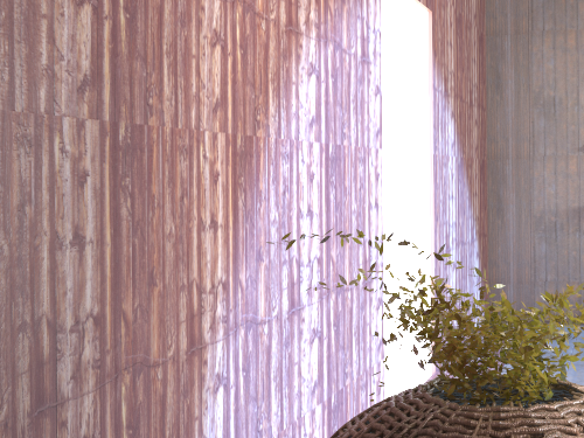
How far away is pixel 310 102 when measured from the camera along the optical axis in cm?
388

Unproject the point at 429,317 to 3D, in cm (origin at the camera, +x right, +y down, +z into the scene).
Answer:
(27, 19, 200)

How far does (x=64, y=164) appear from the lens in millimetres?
2273

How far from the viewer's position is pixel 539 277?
8128 millimetres

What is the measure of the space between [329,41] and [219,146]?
1.22 metres

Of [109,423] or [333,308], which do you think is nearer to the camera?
[109,423]

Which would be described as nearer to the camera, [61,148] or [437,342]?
[437,342]

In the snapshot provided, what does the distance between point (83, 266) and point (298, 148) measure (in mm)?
1523

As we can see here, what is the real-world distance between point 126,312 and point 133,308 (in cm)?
4

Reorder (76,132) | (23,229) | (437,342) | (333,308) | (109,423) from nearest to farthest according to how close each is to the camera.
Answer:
(437,342) → (23,229) → (76,132) → (109,423) → (333,308)

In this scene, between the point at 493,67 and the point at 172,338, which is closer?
the point at 172,338

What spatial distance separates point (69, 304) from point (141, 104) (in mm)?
566

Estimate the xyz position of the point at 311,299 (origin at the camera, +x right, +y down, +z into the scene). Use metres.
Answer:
(0.07, 0.30, 3.90)

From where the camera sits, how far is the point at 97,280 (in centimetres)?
241

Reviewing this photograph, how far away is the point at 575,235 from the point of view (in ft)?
26.3

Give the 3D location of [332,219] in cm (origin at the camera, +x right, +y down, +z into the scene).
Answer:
(16, 0, 415)

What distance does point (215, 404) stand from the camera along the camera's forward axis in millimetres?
3057

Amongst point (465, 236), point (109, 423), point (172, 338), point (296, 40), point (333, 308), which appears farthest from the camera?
point (465, 236)

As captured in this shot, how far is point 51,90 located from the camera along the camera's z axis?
222 cm

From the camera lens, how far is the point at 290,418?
368cm

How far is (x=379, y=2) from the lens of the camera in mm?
4868

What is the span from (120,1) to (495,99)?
6048 mm

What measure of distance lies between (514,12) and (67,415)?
21.5ft
